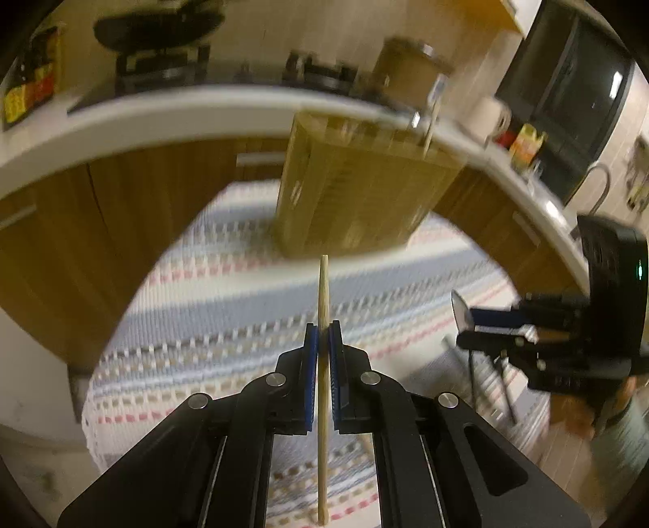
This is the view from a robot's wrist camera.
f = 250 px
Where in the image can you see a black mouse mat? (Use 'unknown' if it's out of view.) unknown
Locate the striped mat and estimate the distance from the camera (inches). (Use 'unknown' if it's out of view.) (226,309), 8.2in
